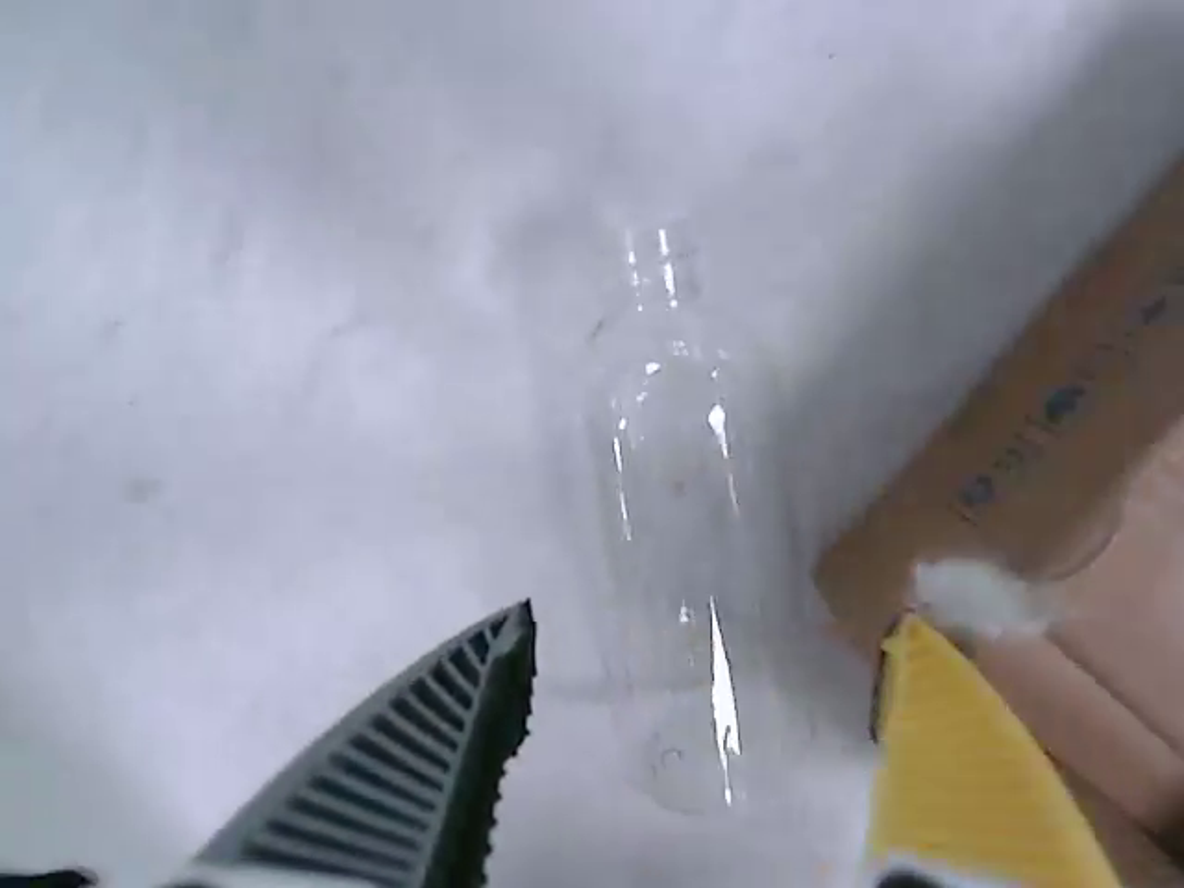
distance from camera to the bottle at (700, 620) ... 206 millimeters
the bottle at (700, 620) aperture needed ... 45 millimeters
